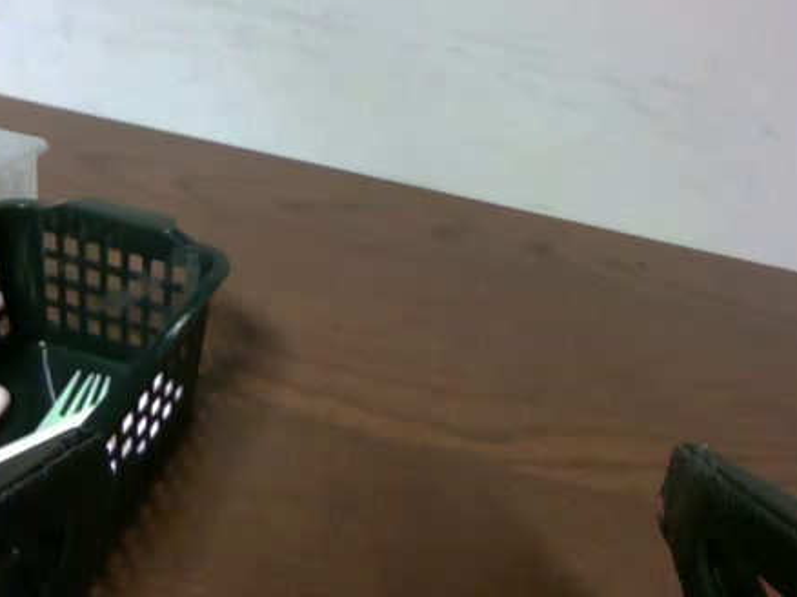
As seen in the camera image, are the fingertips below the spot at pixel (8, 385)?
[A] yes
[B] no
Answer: [A] yes
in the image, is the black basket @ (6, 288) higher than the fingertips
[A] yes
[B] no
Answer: [A] yes
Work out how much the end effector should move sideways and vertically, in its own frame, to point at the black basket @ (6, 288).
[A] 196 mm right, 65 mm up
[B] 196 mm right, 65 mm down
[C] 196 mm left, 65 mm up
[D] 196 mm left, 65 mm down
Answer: [D] 196 mm left, 65 mm down
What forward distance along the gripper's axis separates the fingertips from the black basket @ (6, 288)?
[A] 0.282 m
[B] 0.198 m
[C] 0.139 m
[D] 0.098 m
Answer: [B] 0.198 m
